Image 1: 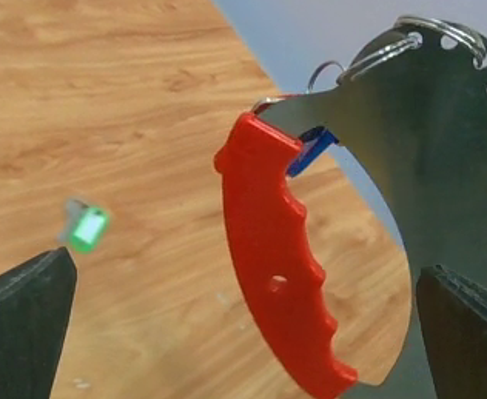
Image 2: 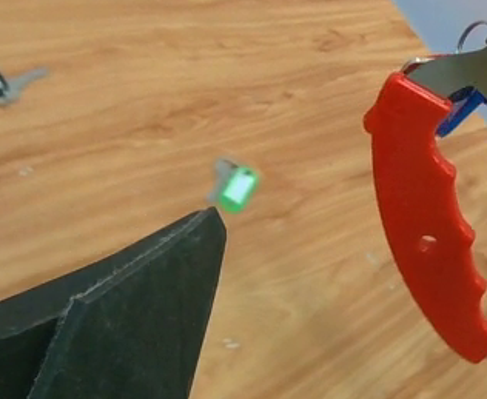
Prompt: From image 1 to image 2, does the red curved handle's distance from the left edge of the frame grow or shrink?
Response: grow

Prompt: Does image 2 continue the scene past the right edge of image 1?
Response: no

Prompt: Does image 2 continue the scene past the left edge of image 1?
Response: yes

